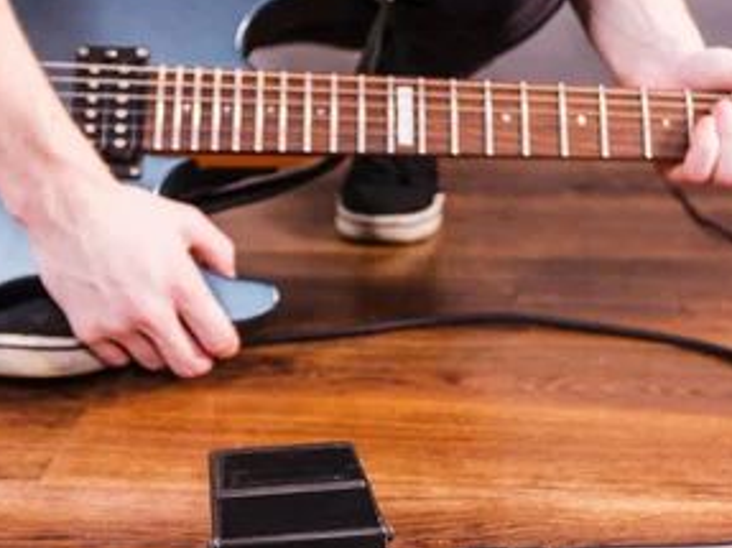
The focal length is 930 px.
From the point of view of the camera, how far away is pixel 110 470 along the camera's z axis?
0.74 meters

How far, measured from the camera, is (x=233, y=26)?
35.3 inches

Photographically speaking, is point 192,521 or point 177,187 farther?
point 177,187

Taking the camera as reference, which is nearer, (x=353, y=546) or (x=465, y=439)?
(x=353, y=546)

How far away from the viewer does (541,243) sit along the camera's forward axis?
120 centimetres

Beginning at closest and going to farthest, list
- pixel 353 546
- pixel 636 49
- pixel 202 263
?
pixel 353 546, pixel 202 263, pixel 636 49

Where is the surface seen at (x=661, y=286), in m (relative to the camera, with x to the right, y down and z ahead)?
(0.34, 0.02, 1.08)

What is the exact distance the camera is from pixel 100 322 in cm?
79

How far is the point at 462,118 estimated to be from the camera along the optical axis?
35.1 inches

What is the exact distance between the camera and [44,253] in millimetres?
781

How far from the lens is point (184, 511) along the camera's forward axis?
69 cm

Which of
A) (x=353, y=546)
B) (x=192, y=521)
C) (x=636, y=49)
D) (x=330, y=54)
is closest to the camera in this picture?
(x=353, y=546)

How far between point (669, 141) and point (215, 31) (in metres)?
0.45

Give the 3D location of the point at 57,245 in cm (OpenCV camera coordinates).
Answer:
(-26, -2, 77)

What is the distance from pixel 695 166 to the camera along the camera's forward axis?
90 cm

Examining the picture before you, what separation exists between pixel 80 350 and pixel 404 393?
0.98 ft

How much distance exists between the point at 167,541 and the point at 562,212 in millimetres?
808

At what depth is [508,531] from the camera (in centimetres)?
67

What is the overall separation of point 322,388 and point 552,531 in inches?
10.8

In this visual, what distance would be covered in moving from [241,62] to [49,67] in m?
0.18

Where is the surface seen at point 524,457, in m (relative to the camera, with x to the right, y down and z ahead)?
(0.13, 0.15, 0.76)

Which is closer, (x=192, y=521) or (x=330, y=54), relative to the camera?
(x=192, y=521)

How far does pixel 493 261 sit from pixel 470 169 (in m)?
0.37
